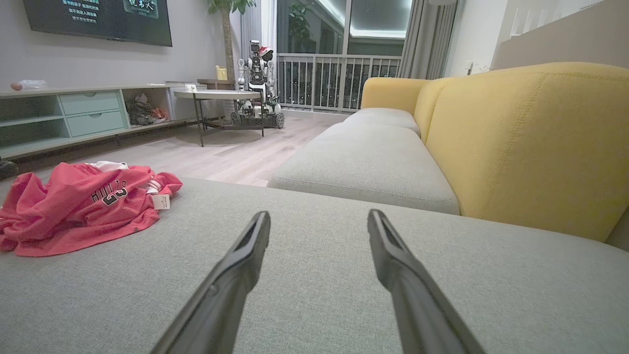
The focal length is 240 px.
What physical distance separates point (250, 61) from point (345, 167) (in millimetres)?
2601

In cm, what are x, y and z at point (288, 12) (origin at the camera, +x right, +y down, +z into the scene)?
(-41.0, -255.6, 378.1)

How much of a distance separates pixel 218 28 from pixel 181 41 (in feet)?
2.351

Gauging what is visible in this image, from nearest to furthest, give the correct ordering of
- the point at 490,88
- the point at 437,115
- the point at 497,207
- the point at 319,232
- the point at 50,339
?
the point at 50,339
the point at 319,232
the point at 497,207
the point at 490,88
the point at 437,115

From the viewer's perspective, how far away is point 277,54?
3999 millimetres

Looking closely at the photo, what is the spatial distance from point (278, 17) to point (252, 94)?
2313 mm

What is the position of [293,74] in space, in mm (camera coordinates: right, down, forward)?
(-344, -1676, 4053)

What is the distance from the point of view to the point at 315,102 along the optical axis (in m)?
4.094

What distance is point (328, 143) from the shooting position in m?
1.012

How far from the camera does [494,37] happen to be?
1551 millimetres

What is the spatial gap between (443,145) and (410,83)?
71.63 inches

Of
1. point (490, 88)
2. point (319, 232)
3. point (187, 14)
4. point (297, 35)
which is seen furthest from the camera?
point (297, 35)

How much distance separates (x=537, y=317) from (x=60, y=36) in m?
2.805

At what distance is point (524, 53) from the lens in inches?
44.78

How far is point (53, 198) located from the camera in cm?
31.7

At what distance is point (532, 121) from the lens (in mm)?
480

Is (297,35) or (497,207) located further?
(297,35)

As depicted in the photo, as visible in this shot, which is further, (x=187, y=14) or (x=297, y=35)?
(x=297, y=35)

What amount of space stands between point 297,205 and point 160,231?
222 mm

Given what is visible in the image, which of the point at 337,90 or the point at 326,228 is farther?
the point at 337,90

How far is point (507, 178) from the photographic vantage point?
52.9 cm

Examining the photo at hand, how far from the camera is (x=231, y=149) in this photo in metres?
2.191

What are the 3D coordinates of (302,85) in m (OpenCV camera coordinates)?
(-0.198, -1.509, 4.068)
